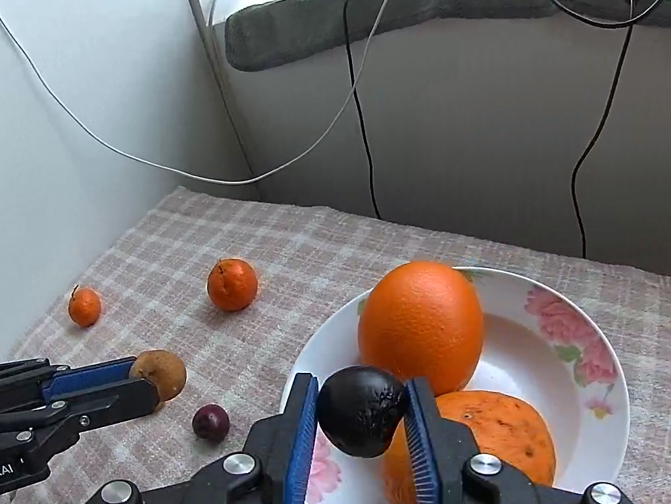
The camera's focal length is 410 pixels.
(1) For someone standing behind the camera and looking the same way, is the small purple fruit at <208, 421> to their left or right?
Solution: Left
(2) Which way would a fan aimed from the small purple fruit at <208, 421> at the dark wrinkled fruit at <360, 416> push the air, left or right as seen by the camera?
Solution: Right
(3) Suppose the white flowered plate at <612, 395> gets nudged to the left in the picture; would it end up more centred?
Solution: Yes
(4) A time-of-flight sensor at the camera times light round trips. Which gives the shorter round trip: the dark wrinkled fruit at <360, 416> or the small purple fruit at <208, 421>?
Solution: The dark wrinkled fruit
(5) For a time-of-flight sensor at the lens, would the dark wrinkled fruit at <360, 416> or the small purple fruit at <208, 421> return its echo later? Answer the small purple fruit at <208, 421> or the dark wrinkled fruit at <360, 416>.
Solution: The small purple fruit
